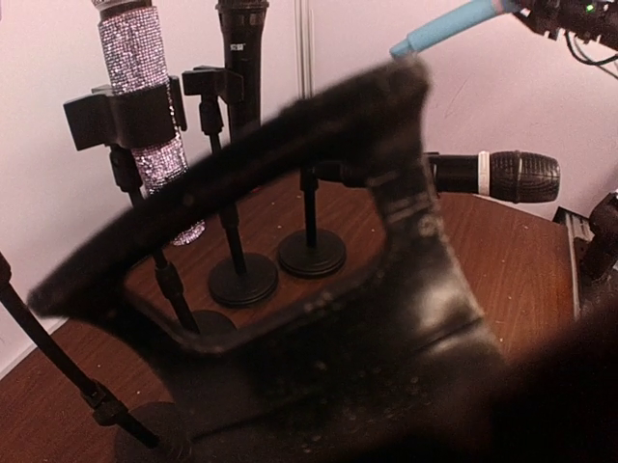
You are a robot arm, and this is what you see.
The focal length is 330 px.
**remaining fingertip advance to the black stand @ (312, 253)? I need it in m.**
0.398 m

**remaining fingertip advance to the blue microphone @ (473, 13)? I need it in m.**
0.330 m

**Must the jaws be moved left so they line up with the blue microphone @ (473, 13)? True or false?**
false

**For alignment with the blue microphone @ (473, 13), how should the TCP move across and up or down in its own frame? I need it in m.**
right 0.188 m / up 0.218 m

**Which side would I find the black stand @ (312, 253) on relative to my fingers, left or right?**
left

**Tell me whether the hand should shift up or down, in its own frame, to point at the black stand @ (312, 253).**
down

